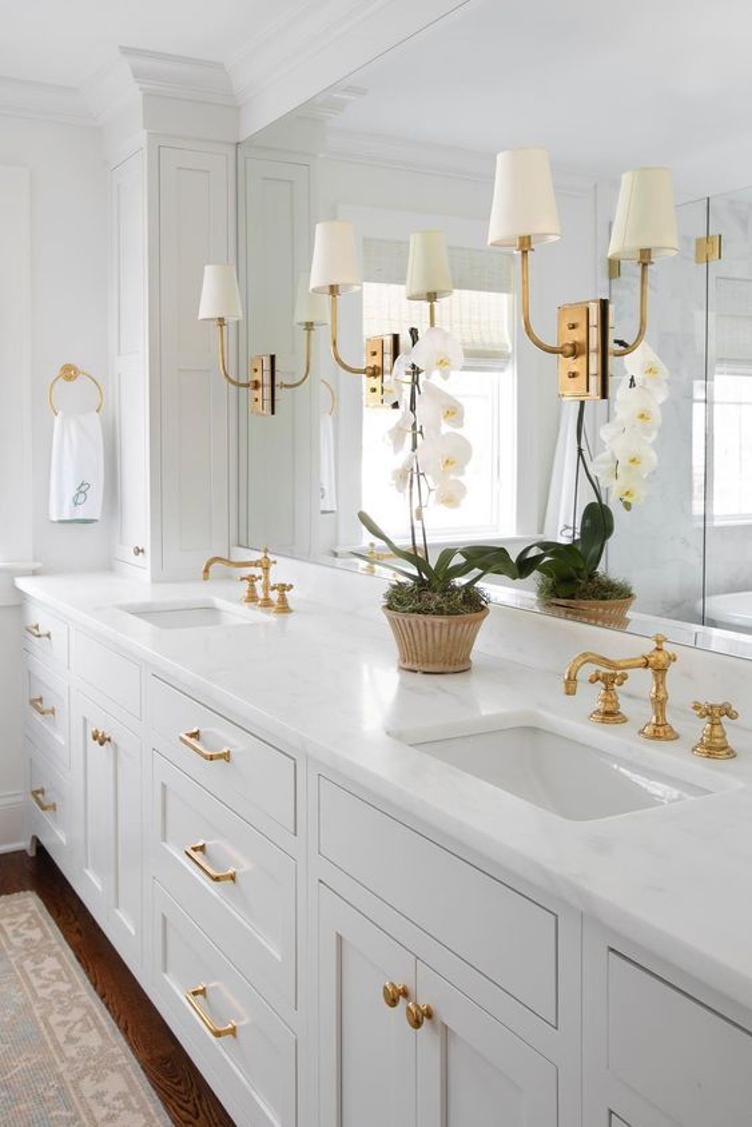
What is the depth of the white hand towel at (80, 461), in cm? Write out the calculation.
Edges: (76, 413), (76, 523)
True size: about 35.1 cm
Size in pixels = 523 - 413 = 110 px
Focal length: about 1050 px
Depth = focal length * true size / size in pixels = 1050 * 35.1 / 110 = 335.0 cm
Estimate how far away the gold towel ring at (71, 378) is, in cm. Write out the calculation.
Edges: (47, 391), (103, 391)
True size: about 18.4 cm
Size in pixels = 103 - 47 = 56 px
Depth = focal length * true size / size in pixels = 1050 * 18.4 / 56 = 345.0 cm
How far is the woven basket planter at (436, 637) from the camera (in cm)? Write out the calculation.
Edges: (383, 611), (488, 612)
True size: about 19.9 cm
Size in pixels = sqrt((488 - 383)^2 + (612 - 611)^2) = 105 px
Depth = focal length * true size / size in pixels = 1050 * 19.9 / 105 = 199.0 cm
